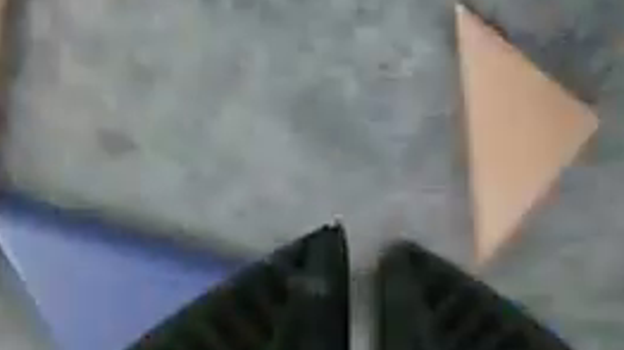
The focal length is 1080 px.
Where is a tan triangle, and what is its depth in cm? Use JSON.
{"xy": [518, 127], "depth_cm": 20.3}
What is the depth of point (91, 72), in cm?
19.5
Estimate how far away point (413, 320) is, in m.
0.115
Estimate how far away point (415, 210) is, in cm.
20.4
